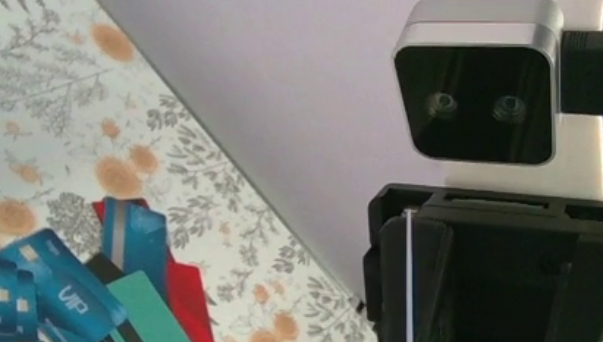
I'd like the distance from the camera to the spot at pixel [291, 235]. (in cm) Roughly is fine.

69

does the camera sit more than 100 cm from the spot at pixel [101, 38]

nope

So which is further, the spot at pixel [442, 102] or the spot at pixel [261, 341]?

spot at pixel [261, 341]

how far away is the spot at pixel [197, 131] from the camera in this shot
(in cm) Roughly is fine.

68

